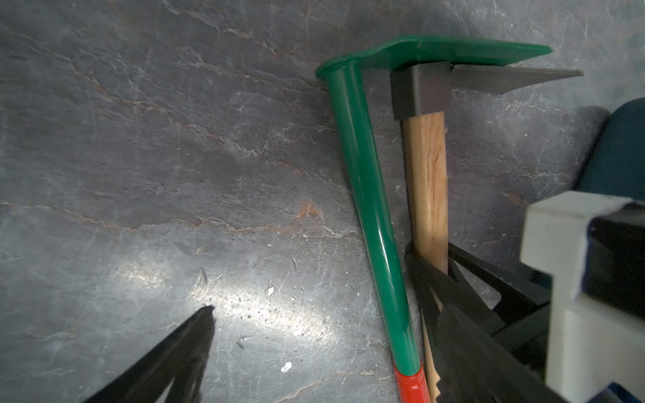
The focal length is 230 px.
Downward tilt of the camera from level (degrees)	67 deg
